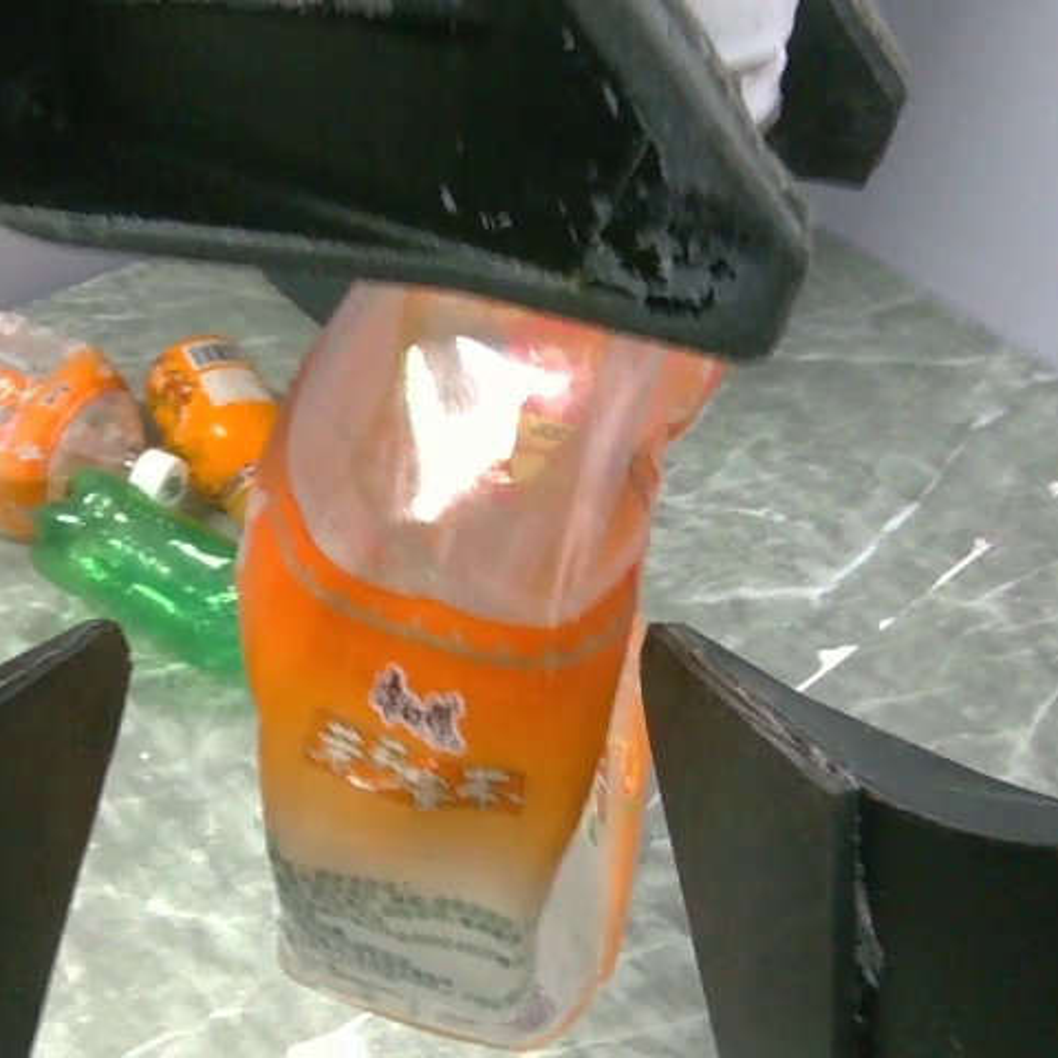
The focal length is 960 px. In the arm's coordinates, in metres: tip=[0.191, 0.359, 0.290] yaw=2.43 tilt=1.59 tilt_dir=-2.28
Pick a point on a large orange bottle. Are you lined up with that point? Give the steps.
Large orange bottle: at (446, 538)
Where the gripper would land, going straight down: (384, 644)
Gap right in the image: about 0.010 m
Gap up in the image: about -0.022 m, after correcting for the viewing angle (in raw pixels, the point is above the landing spot)
Image right, in the arm's axes = (cos(yaw), sin(yaw)) = (cos(2.43), sin(2.43)) = (-0.757, 0.653)
Image up, in the arm's axes = (-sin(yaw), cos(yaw)) = (-0.653, -0.757)
Move = gap right * image right + gap up * image up = 0.010 * (-0.757, 0.653) + (-0.022) * (-0.653, -0.757) = (0.007, 0.023) m
Goal = tip + move = (0.191, 0.359) + (0.007, 0.023) = (0.198, 0.382) m
Length of the move = sqrt(0.007^2 + 0.023^2) = 0.024 m
Lined up (within 0.02 m)? 0.024 >= 0.02, so no
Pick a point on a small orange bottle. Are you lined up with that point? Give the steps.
Small orange bottle: at (212, 406)
Where the gripper would land, going straight down: (384, 644)
Gap right in the image: about -0.114 m
Gap up in the image: about 0.291 m
Image right, in the arm's axes = (cos(yaw), sin(yaw)) = (cos(2.43), sin(2.43)) = (-0.757, 0.653)
Image up, in the arm's axes = (-sin(yaw), cos(yaw)) = (-0.653, -0.757)
Move = gap right * image right + gap up * image up = -0.114 * (-0.757, 0.653) + 0.291 * (-0.653, -0.757) = (-0.104, -0.295) m
Goal = tip + move = (0.191, 0.359) + (-0.104, -0.295) = (0.087, 0.064) m
Length of the move = sqrt((-0.104)^2 + (-0.295)^2) = 0.313 m
Lined up (within 0.02 m)? 0.313 >= 0.02, so no
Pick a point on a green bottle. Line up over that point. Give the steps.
Green bottle: at (126, 556)
Where the gripper would land, going straight down: (384, 644)
Gap right in the image: about -0.143 m
Gap up in the image: about 0.200 m
Image right, in the arm's axes = (cos(yaw), sin(yaw)) = (cos(2.43), sin(2.43)) = (-0.757, 0.653)
Image up, in the arm's axes = (-sin(yaw), cos(yaw)) = (-0.653, -0.757)
Move = gap right * image right + gap up * image up = -0.143 * (-0.757, 0.653) + 0.200 * (-0.653, -0.757) = (-0.022, -0.245) m
Goal = tip + move = (0.191, 0.359) + (-0.022, -0.245) = (0.169, 0.114) m
Length of the move = sqrt((-0.022)^2 + (-0.245)^2) = 0.246 m
Lined up before moving (within 0.02 m)? 0.246 >= 0.02, so no
